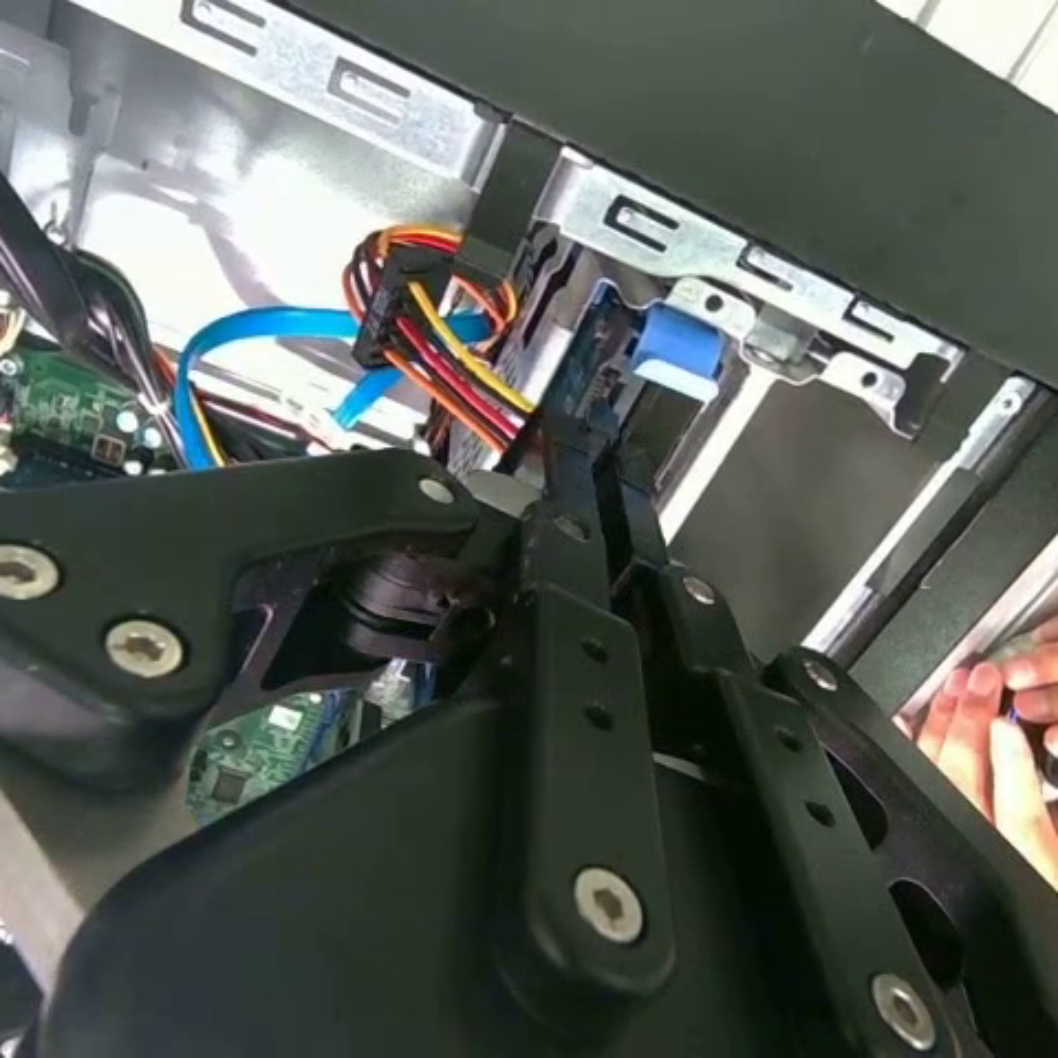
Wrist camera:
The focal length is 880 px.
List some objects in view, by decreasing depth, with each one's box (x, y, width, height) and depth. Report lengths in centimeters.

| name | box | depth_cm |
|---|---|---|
| green circuit board | [187, 694, 148, 130] | 41.0 |
| black cable bundle | [75, 251, 112, 214] | 24.0 |
| multicolored power cable | [344, 227, 189, 225] | 16.8 |

